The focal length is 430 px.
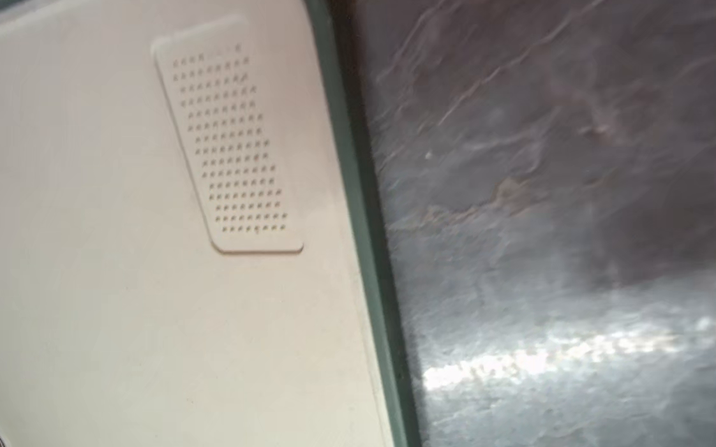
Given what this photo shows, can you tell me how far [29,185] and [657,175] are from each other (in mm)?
265

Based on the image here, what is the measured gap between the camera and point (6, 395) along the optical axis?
1.099 feet

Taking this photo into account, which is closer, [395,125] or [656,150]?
[656,150]

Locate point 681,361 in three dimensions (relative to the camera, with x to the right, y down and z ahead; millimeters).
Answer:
(94, 38, 113)

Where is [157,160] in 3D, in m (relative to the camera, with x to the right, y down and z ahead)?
(-0.077, -0.022, 0.180)

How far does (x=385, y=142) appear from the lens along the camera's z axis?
5.45 inches

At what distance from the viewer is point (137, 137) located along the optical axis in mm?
182

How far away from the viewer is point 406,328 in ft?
0.52

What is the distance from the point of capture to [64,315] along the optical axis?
0.26 m

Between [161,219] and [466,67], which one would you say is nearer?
[466,67]

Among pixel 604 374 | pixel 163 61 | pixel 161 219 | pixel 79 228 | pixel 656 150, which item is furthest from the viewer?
pixel 79 228

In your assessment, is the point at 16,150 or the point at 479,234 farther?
the point at 16,150

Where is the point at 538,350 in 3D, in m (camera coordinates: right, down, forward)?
(0.060, 0.039, 0.134)

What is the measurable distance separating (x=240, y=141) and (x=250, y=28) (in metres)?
0.03

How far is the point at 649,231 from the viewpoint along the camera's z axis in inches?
4.27

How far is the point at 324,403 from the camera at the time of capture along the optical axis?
0.596 feet

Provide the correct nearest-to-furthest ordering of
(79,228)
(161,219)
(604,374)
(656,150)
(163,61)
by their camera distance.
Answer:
(656,150), (604,374), (163,61), (161,219), (79,228)

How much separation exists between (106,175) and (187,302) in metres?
0.06

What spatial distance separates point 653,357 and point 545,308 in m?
0.03

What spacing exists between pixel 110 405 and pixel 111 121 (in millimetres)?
169

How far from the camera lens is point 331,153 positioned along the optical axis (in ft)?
0.46

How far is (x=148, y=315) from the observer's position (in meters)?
0.22
